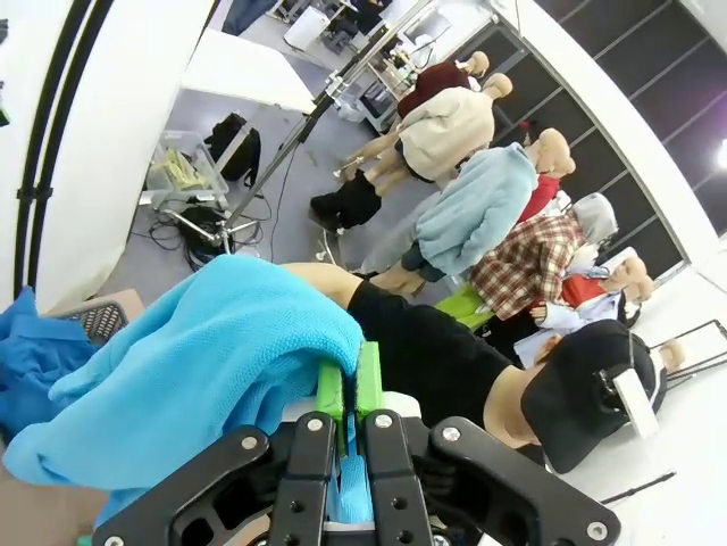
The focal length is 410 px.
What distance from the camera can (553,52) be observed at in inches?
165.69

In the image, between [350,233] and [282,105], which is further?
[350,233]

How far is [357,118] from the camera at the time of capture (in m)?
4.752

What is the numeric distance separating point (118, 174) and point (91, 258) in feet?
1.453

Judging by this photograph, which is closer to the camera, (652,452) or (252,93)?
(252,93)

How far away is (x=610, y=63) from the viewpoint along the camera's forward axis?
3.841 m

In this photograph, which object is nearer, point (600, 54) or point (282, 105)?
point (282, 105)

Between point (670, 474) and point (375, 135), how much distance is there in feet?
15.313

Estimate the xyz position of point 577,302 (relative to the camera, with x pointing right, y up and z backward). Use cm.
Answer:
(116.3, -10.3, -203.1)

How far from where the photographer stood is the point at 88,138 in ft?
2.989

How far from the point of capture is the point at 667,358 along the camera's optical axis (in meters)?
2.315

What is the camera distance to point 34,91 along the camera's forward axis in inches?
21.79

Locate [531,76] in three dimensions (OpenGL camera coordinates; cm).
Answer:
(216.0, 264.8, -454.7)

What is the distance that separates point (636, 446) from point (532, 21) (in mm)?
4909

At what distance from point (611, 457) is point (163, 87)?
3.649 meters

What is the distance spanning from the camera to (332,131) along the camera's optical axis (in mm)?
4167

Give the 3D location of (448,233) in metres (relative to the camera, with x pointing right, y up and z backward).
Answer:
(0.383, 0.222, -1.826)

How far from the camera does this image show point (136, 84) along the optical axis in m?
0.964

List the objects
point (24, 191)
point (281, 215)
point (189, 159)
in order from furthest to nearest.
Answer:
point (281, 215)
point (189, 159)
point (24, 191)

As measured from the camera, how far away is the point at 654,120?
12.291 feet

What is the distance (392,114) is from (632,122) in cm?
299.5

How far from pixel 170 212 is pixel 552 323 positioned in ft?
6.806

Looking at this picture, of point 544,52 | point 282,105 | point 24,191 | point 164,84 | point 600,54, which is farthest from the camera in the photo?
point 544,52
